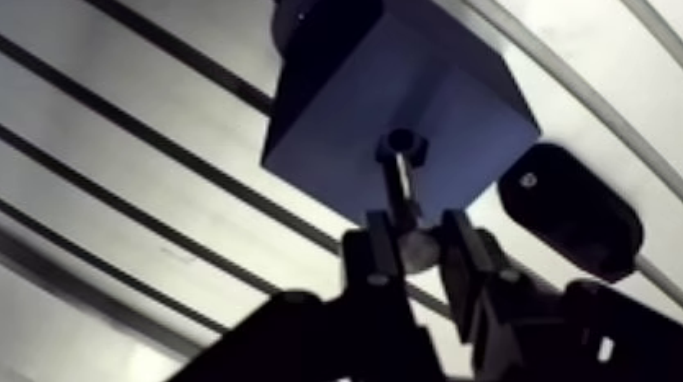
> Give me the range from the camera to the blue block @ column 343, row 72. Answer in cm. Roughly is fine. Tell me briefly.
The depth is 21 centimetres.
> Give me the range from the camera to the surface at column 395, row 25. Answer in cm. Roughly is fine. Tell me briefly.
The depth is 20 centimetres.
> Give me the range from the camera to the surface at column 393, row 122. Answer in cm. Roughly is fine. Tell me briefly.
The depth is 22 centimetres.
